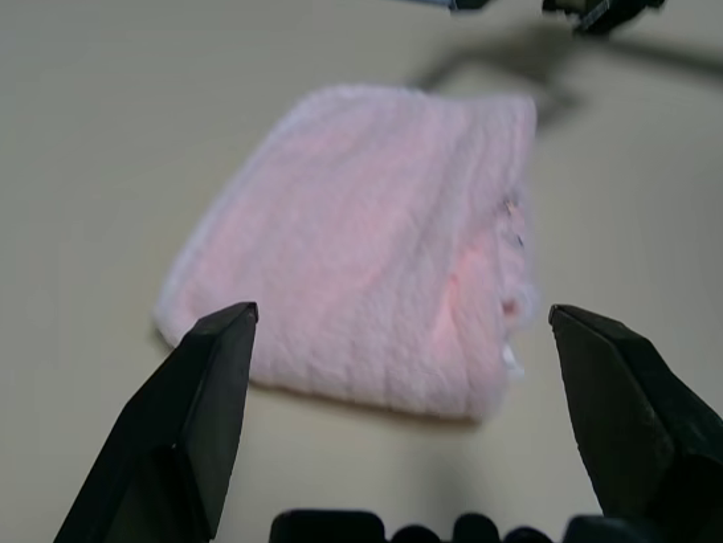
Compare the depth of the folded towel at (380,265) and the surface at (423,182); which is closer to the camera?
1: the surface at (423,182) 2: the folded towel at (380,265)

2

Q: distance between the folded towel at (380,265) and the surface at (19,334)?
1: 27 centimeters 2: 50 centimeters 3: 15 centimeters 4: 93 centimeters

3

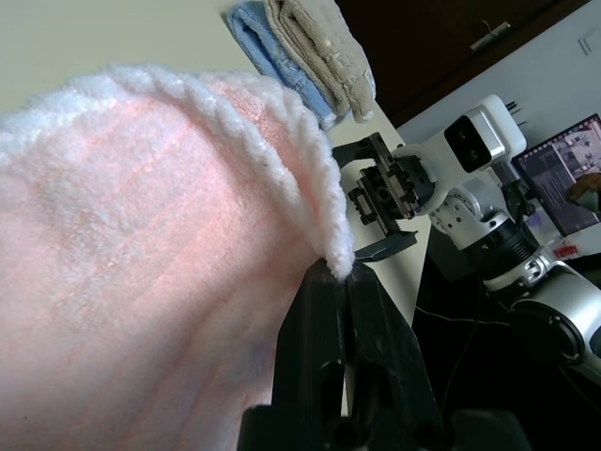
Q: distance between the towel at (141,235) and the surface at (204,159)? In centimetres, please. A rough figure will do.

3 centimeters

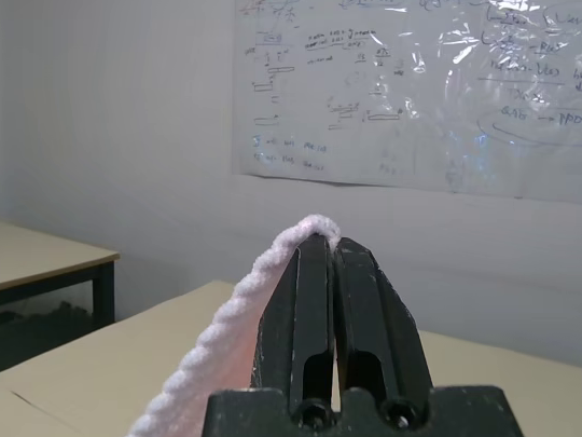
Q: distance between the surface at (110,283) and the whiteboard sheet at (430,59)?
1: 119 centimeters 2: 55 centimeters

1

